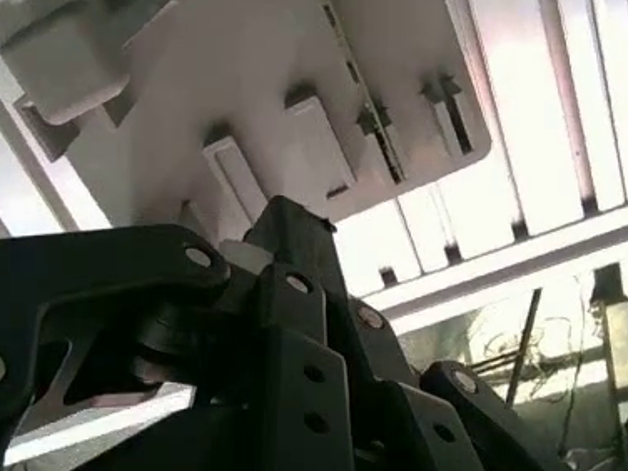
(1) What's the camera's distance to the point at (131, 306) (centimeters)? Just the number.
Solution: 10.3
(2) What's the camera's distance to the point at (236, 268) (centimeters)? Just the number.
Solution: 13.0
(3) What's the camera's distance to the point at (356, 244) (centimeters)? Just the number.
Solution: 39.2
